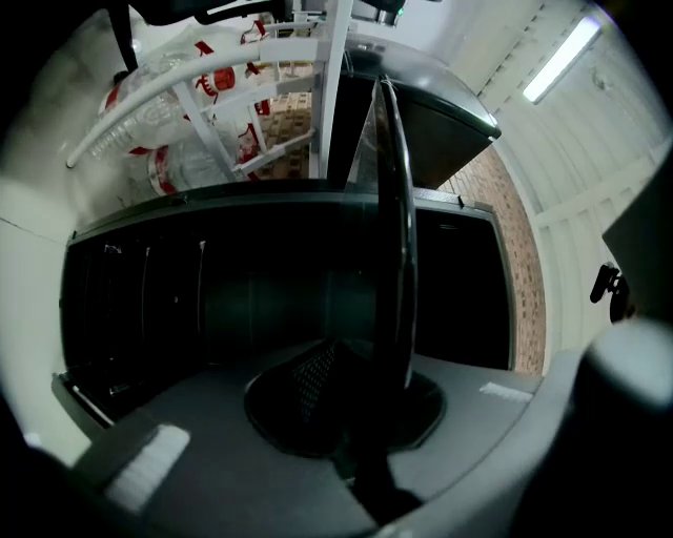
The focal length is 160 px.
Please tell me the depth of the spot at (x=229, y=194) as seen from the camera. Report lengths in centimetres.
15.7 cm, roughly.
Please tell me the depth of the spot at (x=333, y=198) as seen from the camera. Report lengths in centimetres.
16.6 cm, roughly.
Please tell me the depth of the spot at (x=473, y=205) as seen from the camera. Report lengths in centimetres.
20.7 cm, roughly.
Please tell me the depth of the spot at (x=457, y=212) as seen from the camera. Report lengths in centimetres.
19.3 cm, roughly.
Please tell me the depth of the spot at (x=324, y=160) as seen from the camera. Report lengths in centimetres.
33.7 cm, roughly.
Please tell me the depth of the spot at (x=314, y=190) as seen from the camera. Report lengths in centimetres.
16.5 cm, roughly.
